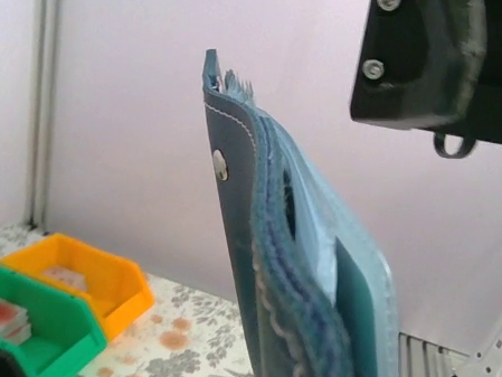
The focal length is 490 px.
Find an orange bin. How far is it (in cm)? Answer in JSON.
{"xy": [119, 293], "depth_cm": 73.0}
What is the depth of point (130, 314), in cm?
69.0
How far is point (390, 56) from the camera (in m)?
0.159
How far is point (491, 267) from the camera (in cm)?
79.8
